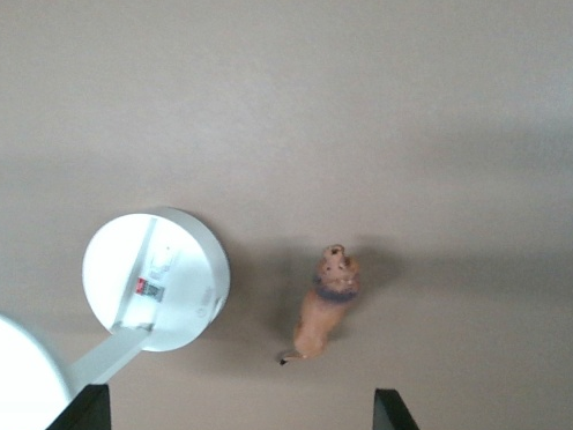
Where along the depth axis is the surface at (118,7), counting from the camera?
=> 36.3 cm
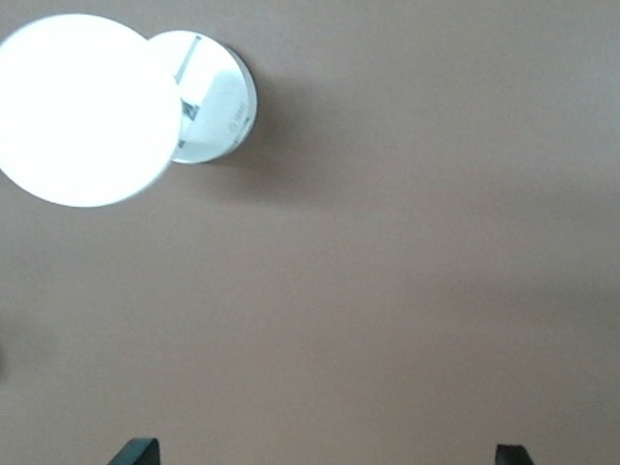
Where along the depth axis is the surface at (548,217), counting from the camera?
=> 55.3 cm
